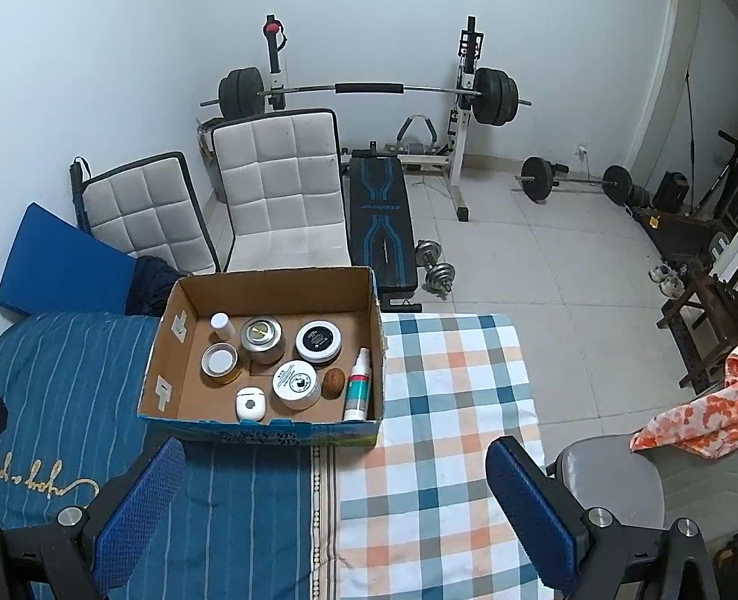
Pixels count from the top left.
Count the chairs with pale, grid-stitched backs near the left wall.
Two

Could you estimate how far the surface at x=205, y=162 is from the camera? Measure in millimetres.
1860

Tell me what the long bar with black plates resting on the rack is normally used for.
Lifting weights for exercise

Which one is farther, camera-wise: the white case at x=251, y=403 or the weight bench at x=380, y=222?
weight bench

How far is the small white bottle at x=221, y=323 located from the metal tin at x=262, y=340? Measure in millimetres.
86

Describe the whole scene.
An open cardboard box holding several small jars, bottles and other little items sits on striped blue and checked fabric in the foreground. Behind it are two pale padded seats and home exercise equipment on a tiled floor against white walls. Two dark gripper fingers with blue pads reach in from the bottom of the view.

